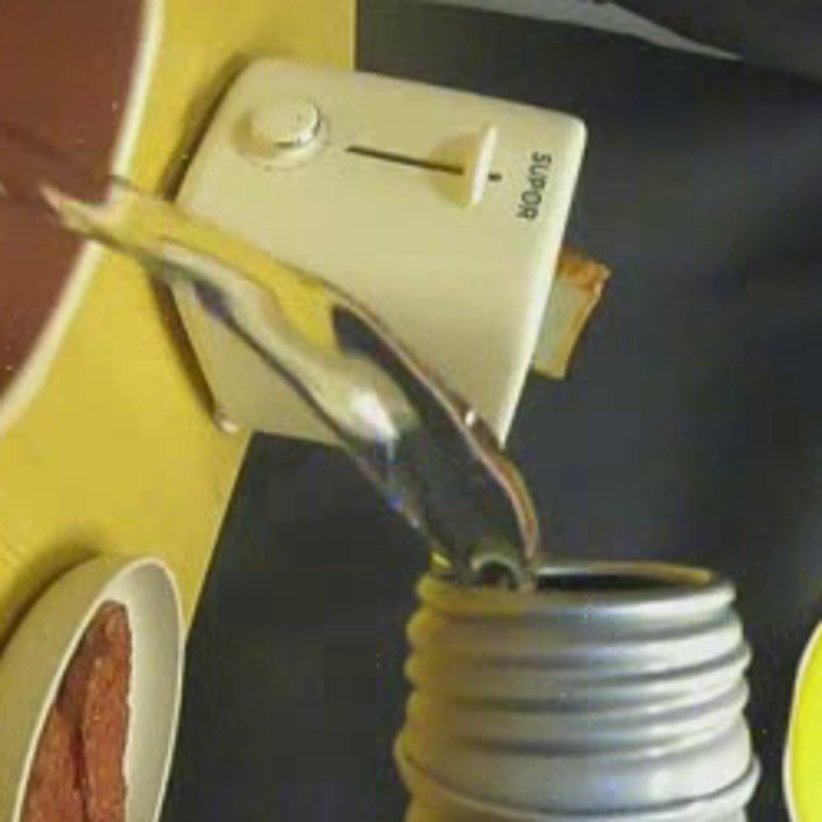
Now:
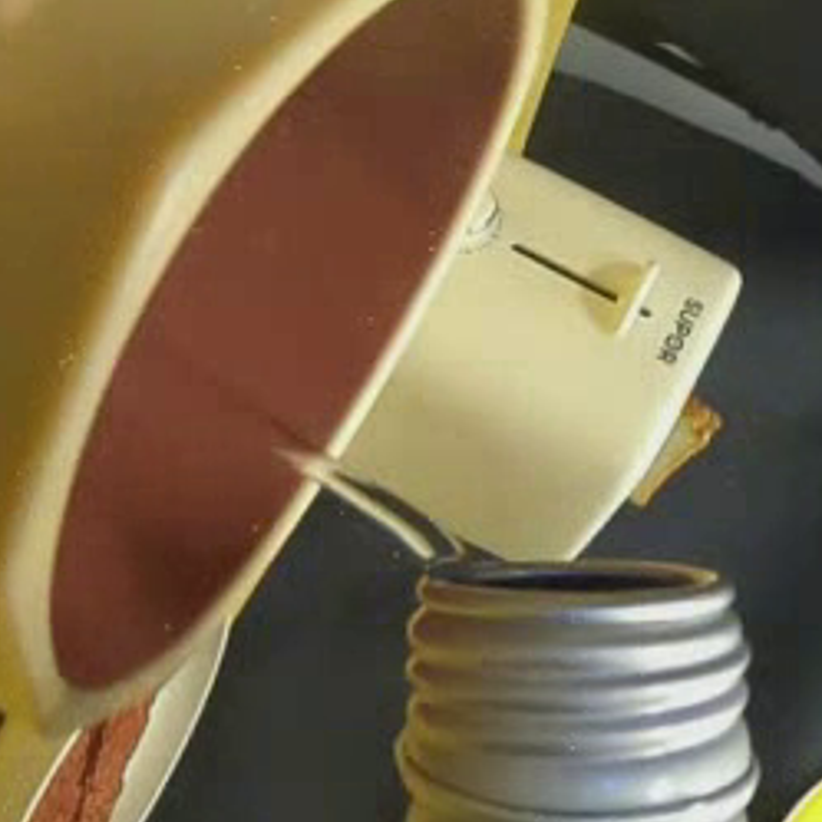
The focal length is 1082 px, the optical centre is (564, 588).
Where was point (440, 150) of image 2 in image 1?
out of view
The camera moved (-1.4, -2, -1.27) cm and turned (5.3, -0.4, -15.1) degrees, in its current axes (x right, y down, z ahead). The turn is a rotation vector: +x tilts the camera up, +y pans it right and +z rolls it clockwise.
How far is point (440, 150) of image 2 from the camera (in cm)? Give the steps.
In image 1: out of view, so can't triangulate
Depth by eye ~ 10.4 cm
